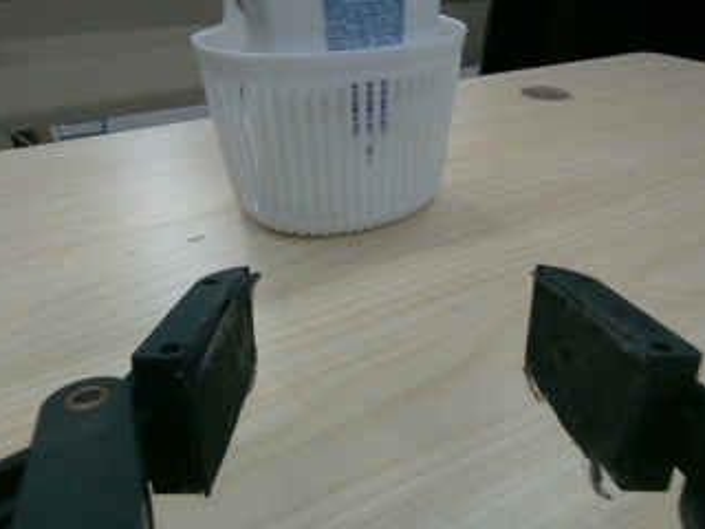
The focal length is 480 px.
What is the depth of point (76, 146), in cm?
37.6
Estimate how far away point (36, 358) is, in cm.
18.6
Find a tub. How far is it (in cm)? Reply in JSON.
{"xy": [329, 137], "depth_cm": 22.1}
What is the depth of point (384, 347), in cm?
19.2
